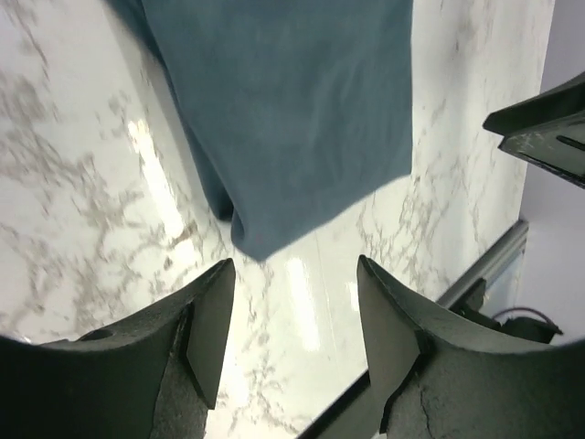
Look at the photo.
What is the direct line distance between the surface at (47, 195) and the surface at (358, 173)?
20 cm.
The surface at (90, 256) is how far from the camera?
21 cm.
Distance, the surface at (260, 268) to the surface at (356, 176)?
11 cm.
Tell me: the surface at (356, 176) or the surface at (82, 147), which is nearer the camera?
The surface at (82, 147).
